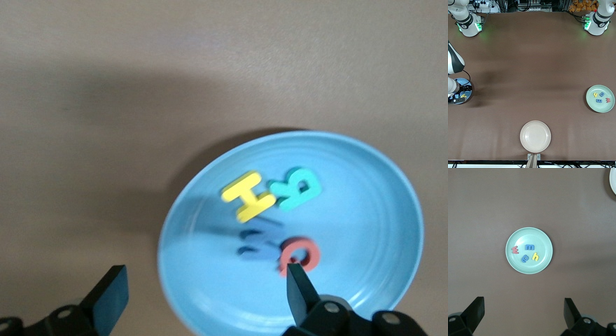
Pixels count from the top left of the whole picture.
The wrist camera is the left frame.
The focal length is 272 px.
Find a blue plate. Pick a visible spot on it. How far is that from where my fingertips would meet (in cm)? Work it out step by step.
Where the fingertips would meet: at (207, 267), depth ≈ 16.4 cm
Blue plate: at (364, 210), depth ≈ 21.1 cm
Forward = object depth - fingertip depth = 21.1 - 16.4 = 4.7 cm
Right of the fingertips ≈ 12.0 cm
Down from the fingertips ≈ -2.7 cm
Straight-line distance = √(forward² + right² + down²) = √(4.7² + 12.0² + (-2.7)²) = 13.2 cm
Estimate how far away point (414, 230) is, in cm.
19.9
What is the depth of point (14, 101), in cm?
18.0
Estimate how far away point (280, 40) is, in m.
0.176
